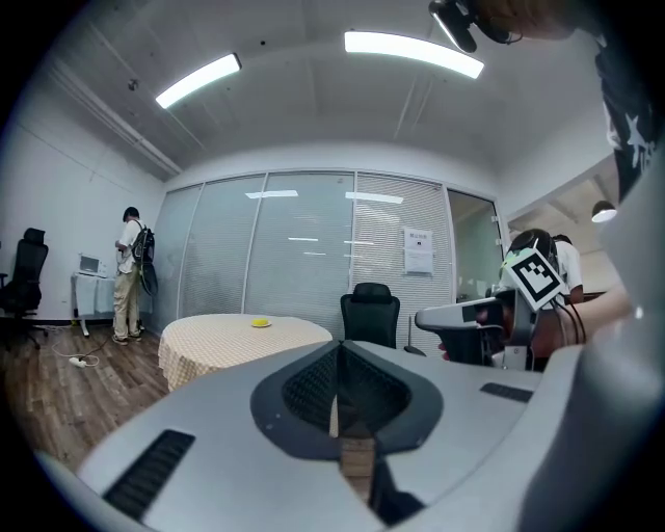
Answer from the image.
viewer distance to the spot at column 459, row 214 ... 158 cm
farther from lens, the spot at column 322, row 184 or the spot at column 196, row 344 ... The spot at column 322, row 184
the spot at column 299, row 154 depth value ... 174 cm
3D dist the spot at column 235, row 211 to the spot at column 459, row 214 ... 275 cm
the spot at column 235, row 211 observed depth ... 167 cm
